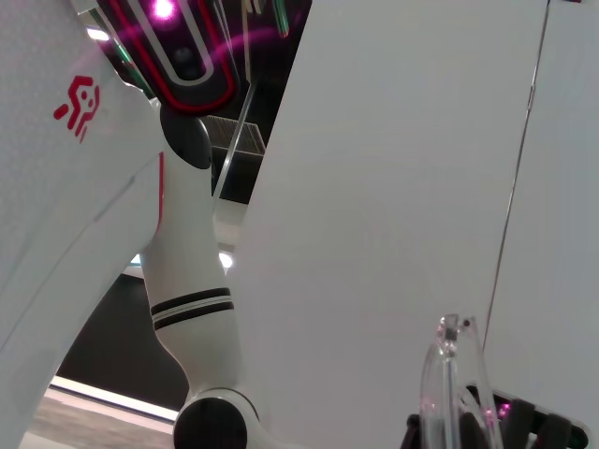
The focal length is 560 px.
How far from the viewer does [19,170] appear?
0.781 feet

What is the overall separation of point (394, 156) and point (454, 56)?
0.202 m

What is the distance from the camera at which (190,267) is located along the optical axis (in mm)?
455

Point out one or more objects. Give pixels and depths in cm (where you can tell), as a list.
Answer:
- white panel [402, 188]: 83.8 cm
- glasses [458, 383]

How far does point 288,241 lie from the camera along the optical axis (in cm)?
82.4

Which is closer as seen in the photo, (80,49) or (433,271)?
(80,49)

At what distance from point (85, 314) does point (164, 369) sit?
426.0 cm

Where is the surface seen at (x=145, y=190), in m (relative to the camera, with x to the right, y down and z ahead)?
(-0.106, -0.024, 0.374)

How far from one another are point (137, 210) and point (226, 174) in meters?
3.549

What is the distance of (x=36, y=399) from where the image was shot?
310 mm

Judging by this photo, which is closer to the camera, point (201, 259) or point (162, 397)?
point (201, 259)

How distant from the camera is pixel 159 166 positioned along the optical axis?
0.387 m

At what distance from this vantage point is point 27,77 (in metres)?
0.229

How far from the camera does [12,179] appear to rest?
0.236m

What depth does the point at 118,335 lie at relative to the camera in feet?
14.661

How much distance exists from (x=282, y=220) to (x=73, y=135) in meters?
0.574

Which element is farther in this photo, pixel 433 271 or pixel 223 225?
pixel 223 225

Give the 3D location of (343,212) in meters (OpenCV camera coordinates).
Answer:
(0.056, -0.021, 0.833)
